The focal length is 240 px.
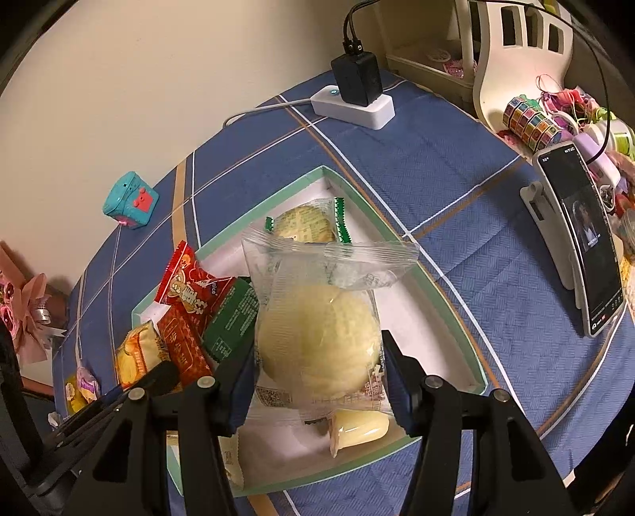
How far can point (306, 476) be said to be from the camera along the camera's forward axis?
13.4 centimetres

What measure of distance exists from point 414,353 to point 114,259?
20.76 inches

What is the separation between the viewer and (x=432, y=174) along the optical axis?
211mm

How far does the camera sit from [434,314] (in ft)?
0.520

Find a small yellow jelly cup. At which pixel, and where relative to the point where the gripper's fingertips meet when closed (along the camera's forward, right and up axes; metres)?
[357,431], offset (-0.006, 0.024, -0.059)

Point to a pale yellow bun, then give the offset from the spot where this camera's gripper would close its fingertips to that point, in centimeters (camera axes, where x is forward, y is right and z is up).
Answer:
[318,330], offset (-3.7, 0.0, 1.4)

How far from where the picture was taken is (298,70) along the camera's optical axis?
13.74 inches

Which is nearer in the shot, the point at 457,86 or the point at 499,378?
the point at 499,378

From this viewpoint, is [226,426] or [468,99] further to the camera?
[468,99]

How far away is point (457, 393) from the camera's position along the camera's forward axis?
0.211ft

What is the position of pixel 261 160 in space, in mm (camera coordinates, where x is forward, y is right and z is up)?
(299, -74, 152)

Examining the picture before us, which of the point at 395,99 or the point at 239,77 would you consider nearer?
the point at 395,99

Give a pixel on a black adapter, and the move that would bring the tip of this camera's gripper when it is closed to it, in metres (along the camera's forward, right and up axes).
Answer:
[355,95], offset (0.104, 0.046, 0.248)

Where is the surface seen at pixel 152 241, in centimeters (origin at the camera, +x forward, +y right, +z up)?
(32.4, -26.1, 5.0)

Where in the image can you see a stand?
(553, 239)

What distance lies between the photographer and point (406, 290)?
0.178 meters

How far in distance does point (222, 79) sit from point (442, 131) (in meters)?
0.375

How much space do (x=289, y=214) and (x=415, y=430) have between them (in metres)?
0.195

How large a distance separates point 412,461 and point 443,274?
0.487 ft

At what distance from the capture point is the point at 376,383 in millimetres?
96

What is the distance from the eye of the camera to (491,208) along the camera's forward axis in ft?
0.585
